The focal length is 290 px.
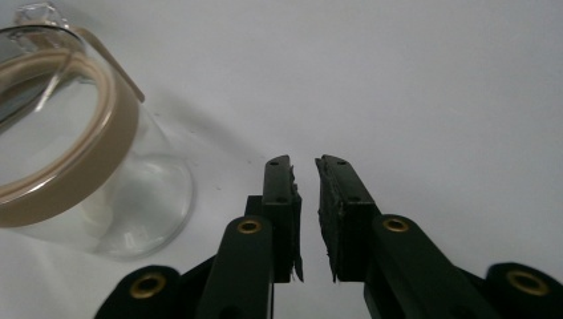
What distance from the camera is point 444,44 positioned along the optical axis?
9.35 inches

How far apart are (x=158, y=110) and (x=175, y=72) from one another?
0.138 feet

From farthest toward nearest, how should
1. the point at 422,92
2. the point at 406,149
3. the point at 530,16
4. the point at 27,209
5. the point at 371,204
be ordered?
1. the point at 530,16
2. the point at 422,92
3. the point at 406,149
4. the point at 27,209
5. the point at 371,204

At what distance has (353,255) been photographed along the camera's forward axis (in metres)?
0.074

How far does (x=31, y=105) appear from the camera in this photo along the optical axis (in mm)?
113

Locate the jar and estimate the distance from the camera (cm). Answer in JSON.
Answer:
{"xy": [80, 165], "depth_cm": 10.3}

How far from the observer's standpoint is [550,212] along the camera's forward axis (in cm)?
16.5

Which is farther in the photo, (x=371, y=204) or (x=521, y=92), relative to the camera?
(x=521, y=92)

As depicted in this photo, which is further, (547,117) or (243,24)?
(243,24)

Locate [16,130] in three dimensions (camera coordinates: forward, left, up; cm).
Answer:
(11.0, 10.2, 1.1)

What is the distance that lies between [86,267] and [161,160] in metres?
0.080

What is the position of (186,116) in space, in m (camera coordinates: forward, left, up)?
(0.225, 0.074, 0.033)

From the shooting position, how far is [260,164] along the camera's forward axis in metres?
0.199

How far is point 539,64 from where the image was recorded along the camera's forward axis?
0.219 m

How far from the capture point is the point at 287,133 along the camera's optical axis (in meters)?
0.209

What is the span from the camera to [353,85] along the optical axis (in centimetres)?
22.4

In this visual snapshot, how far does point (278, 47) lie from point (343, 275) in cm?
22.0

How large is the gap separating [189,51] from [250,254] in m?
0.245
